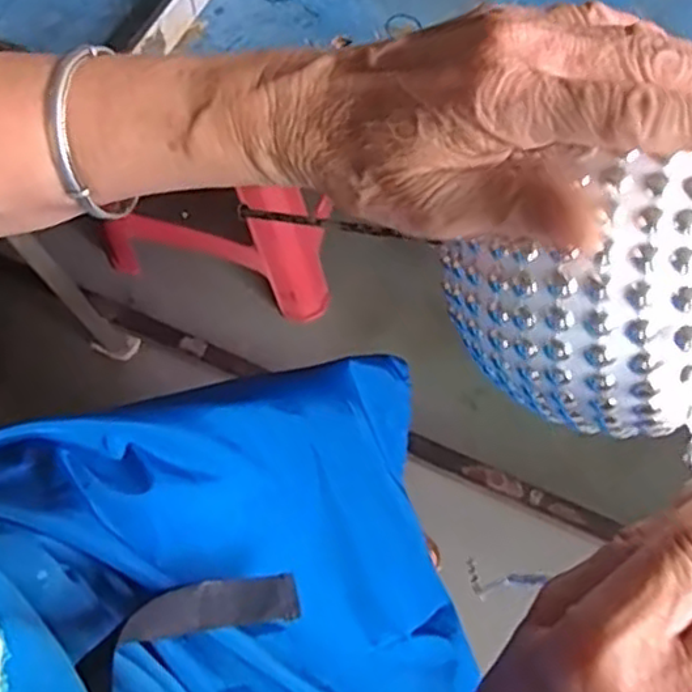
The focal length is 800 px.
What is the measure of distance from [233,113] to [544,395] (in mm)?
134

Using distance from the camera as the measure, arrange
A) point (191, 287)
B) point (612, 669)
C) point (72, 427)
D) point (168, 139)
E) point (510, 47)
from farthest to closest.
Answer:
point (191, 287)
point (72, 427)
point (168, 139)
point (510, 47)
point (612, 669)

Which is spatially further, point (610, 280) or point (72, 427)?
point (72, 427)

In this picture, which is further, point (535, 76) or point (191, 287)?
point (191, 287)

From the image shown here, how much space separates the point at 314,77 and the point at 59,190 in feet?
0.335

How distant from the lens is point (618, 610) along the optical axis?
7.71 inches

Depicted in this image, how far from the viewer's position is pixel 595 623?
0.197 metres

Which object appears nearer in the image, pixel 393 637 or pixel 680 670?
pixel 680 670

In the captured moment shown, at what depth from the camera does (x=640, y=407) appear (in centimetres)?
23.9

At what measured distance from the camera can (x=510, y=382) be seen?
10.25 inches

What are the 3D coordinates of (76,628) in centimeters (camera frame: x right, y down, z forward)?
(-13.5, 14.0, 42.4)

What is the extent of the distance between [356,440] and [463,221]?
37.8cm

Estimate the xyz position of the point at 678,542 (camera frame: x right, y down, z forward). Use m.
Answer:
(0.082, 0.048, 0.200)

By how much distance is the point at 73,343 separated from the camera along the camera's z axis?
1.193m

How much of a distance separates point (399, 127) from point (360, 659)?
0.408m

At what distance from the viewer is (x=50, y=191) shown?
281 mm

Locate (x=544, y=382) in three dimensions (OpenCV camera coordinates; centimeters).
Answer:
(6.1, 1.1, 24.7)

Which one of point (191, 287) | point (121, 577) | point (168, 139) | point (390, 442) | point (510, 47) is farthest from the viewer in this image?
point (191, 287)

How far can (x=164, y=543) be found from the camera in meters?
0.482

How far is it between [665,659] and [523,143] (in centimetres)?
13.3

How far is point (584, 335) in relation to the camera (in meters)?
0.228

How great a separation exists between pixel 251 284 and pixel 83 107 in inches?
37.29

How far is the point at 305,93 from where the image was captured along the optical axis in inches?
9.71
